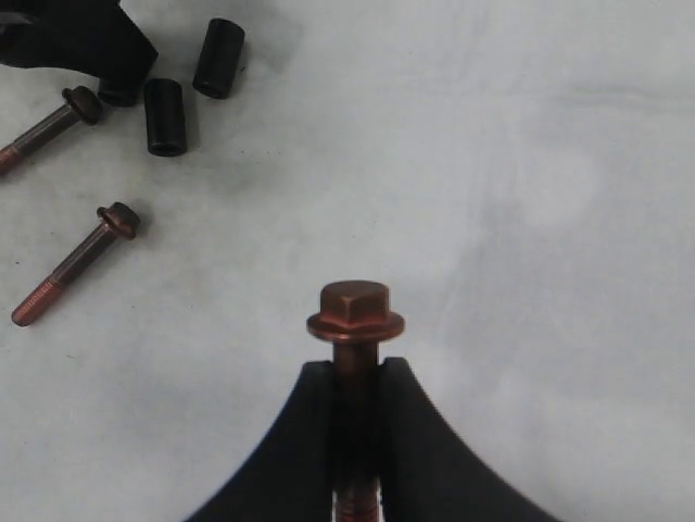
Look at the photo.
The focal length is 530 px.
Give the 3D distance separating point x=519, y=200 and the held bolt at pixel x=354, y=315.
Somewhere around 159 mm.
Range to the held bolt at pixel x=354, y=315?
Maybe 100 mm.
Could you estimate how far point x=519, y=200 is from the camera?
It's about 237 mm away.
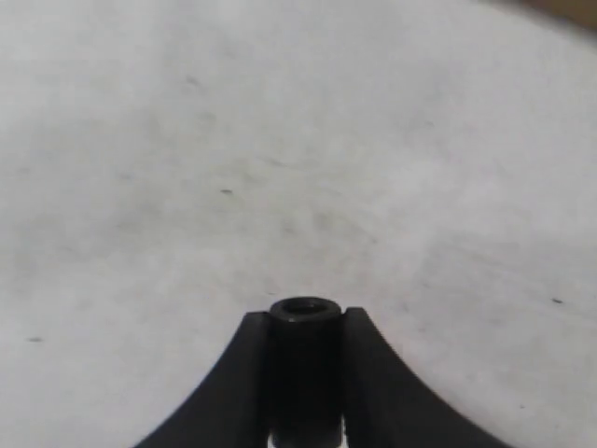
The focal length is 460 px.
Give the 3D distance separating the black sleeve at pixel x=302, y=365 and point x=133, y=294.
Somewhere around 217 mm.
Range to the black sleeve at pixel x=302, y=365?
Maybe 102 mm.
Could you estimate how far point x=414, y=119 is from the camera?
It's about 246 mm away.
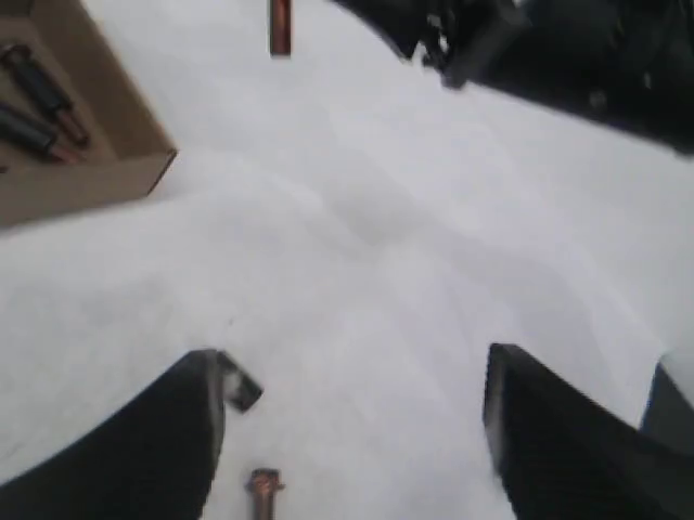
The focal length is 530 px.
Give the 3D distance separating point x=638, y=405 and the loose bolt at pixel x=265, y=484.
Somewhere around 475 mm.
Range to the loose bolt at pixel x=265, y=484?
Maybe 310 mm.
Could you estimate how far point x=595, y=238 is from the camera?
It's about 602 mm away.
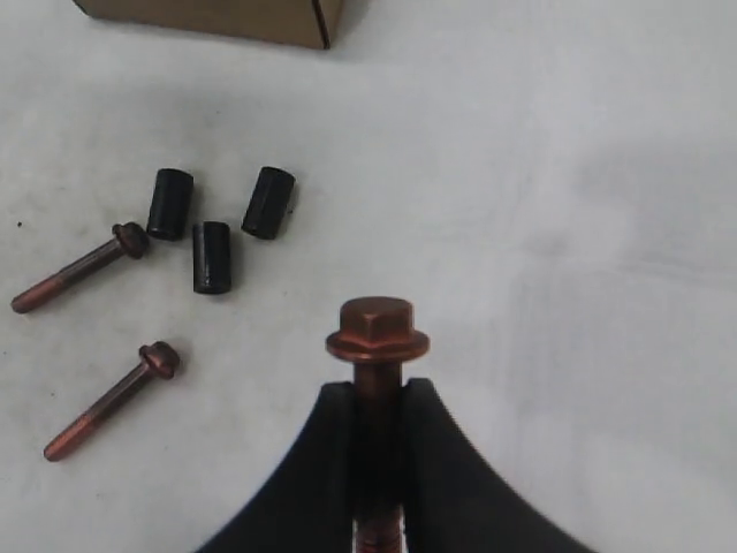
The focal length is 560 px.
Give the 3D distance separating point x=395, y=240 and the copper bolt at pixel x=377, y=334.
Somewhere around 176 mm.
Range to the copper bolt at pixel x=377, y=334?
Maybe 100 mm.
Could you estimate how far point x=65, y=522 is from the camera?
It's about 257 mm away.
